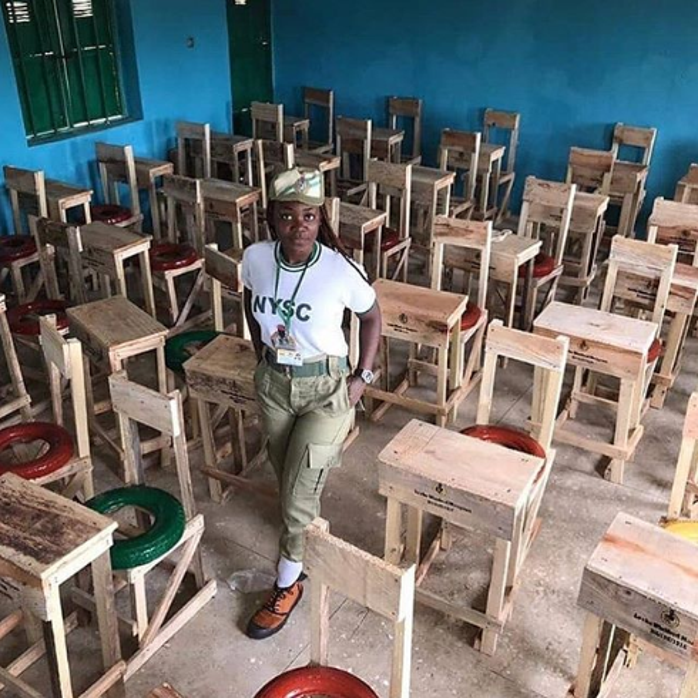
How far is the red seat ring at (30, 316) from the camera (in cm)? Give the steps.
Edge pixels: (8, 321), (66, 306)
Real size ≈ 31.8 cm
Apparent size = √((66 - 8)² + (321 - 306)²) = 60 px
Focal length ≈ 750 px
Distance from the camera = focal length · real size / apparent size = 750 · 31.8 / 60 = 397.5 cm
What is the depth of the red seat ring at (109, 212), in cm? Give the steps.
Edge pixels: (90, 211), (132, 217)
Real size ≈ 30.7 cm
Apparent size = √((132 - 90)² + (217 - 211)²) = 42 px
Distance from the camera = focal length · real size / apparent size = 750 · 30.7 / 42 = 548.2 cm
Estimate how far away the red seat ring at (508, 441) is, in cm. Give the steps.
Edge pixels: (462, 429), (546, 455)
Real size ≈ 34.4 cm
Apparent size = √((546 - 462)² + (455 - 429)²) = 88 px
Distance from the camera = focal length · real size / apparent size = 750 · 34.4 / 88 = 293.2 cm
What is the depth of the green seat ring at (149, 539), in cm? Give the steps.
Edge pixels: (109, 552), (185, 521)
Real size ≈ 27.6 cm
Apparent size = √((185 - 109)² + (552 - 521)²) = 82 px
Distance from the camera = focal length · real size / apparent size = 750 · 27.6 / 82 = 252.4 cm
